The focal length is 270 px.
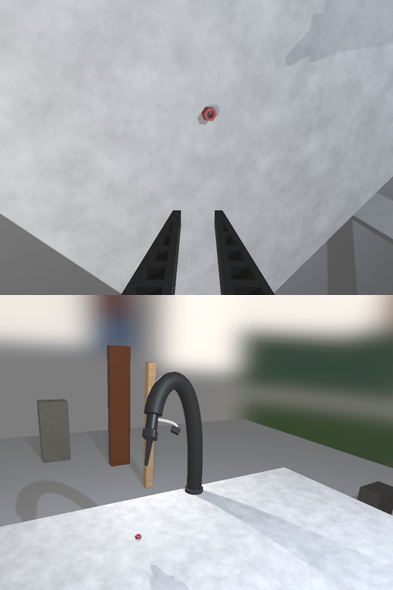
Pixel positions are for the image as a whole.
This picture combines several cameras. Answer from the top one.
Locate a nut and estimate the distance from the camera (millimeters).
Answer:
(212, 115), 406 millimeters

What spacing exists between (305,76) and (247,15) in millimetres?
159

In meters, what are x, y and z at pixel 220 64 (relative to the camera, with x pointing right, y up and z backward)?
(0.036, 0.122, -0.389)

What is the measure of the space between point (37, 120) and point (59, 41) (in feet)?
0.31

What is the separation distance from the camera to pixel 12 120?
11.89 inches

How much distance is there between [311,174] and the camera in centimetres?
56.6

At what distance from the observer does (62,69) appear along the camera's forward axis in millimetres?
306

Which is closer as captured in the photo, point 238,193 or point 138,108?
point 138,108

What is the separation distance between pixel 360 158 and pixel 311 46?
325 mm

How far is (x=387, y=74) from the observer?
56.1 cm

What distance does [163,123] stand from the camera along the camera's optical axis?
1.253ft

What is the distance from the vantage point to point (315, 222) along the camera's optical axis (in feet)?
2.08

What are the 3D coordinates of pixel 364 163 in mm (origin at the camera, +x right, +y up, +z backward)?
(404, -37, -638)

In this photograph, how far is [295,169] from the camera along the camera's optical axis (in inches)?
21.17

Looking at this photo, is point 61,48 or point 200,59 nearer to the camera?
point 61,48

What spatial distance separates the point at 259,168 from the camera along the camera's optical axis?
49.4 centimetres

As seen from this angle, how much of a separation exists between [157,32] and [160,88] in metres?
0.07

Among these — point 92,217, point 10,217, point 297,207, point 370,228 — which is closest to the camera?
point 10,217
